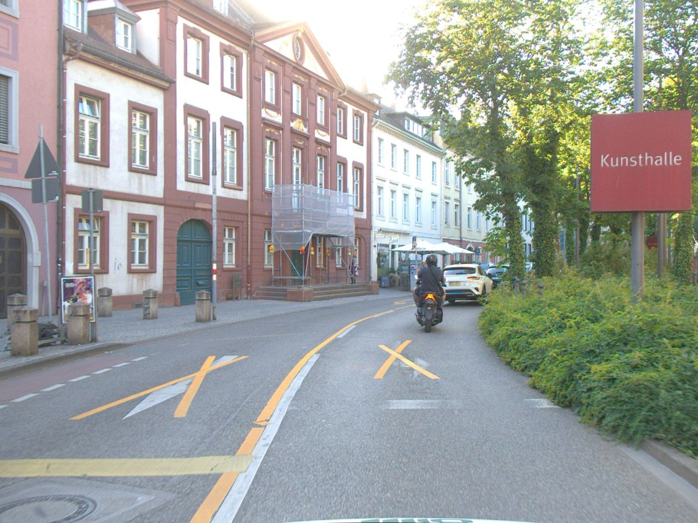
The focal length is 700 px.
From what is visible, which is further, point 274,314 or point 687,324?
point 274,314

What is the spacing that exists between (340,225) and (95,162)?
47.4 feet

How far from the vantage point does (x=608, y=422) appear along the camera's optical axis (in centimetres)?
627

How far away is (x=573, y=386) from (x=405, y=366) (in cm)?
359

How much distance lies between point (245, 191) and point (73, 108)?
9937mm

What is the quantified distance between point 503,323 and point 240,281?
1944 cm

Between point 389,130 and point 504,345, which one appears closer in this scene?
point 504,345

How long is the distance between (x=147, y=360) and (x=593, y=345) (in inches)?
293

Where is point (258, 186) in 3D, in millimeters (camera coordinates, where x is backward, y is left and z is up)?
(-31489, 4003, 3197)

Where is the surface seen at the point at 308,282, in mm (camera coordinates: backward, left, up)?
(-35892, 2060, -1009)

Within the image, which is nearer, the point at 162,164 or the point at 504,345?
the point at 504,345

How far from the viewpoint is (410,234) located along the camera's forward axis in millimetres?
50833

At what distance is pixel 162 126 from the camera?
1025 inches

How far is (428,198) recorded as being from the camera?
55.1 meters

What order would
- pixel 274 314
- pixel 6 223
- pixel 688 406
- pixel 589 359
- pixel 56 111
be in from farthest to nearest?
pixel 274 314 > pixel 56 111 > pixel 6 223 > pixel 589 359 > pixel 688 406

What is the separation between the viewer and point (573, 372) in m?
7.18

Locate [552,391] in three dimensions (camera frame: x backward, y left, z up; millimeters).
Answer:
(-7713, -2249, -1370)

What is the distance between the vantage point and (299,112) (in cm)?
3569

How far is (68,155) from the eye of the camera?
72.0ft

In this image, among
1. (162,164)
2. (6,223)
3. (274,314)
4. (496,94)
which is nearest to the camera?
(496,94)

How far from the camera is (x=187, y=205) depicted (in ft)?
89.3

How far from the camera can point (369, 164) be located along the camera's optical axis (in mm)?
43860

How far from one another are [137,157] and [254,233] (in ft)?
24.1
